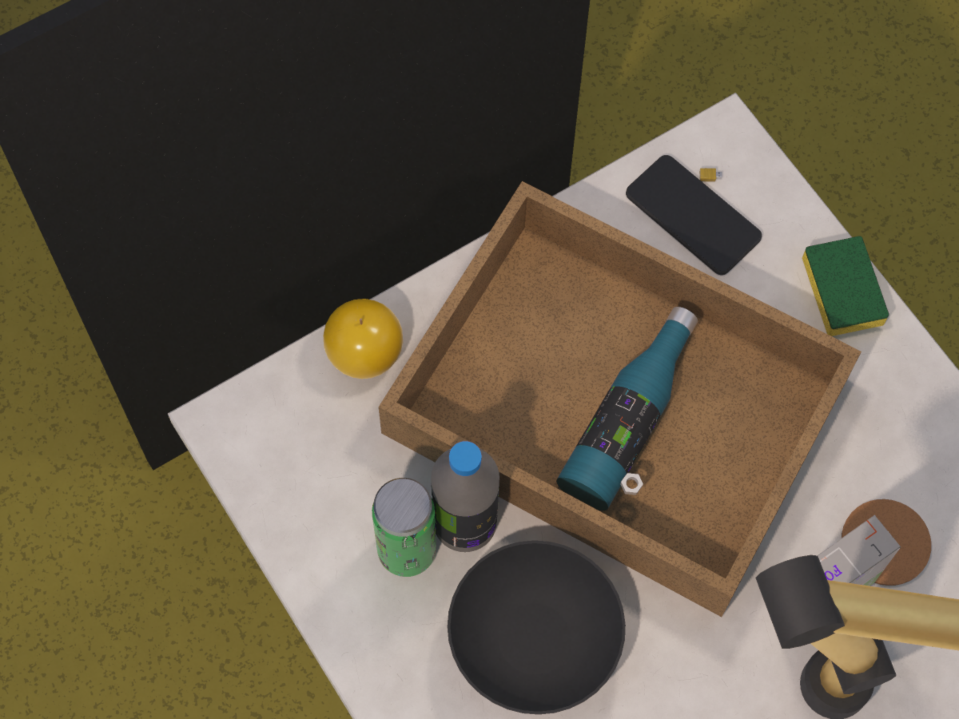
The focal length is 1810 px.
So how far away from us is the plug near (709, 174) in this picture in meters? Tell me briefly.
Measured from the camera, the plug near (709, 174) is 2.02 m away.
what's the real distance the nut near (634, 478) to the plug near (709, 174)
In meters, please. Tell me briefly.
Between the nut near (634, 478) and the plug near (709, 174), the distance is 0.39 m.
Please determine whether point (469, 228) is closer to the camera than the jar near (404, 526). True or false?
false
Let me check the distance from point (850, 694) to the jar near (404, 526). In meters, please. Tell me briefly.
The estimated distance from the jar near (404, 526) to point (850, 694) is 0.46 m.
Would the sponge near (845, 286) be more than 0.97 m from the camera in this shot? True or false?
true
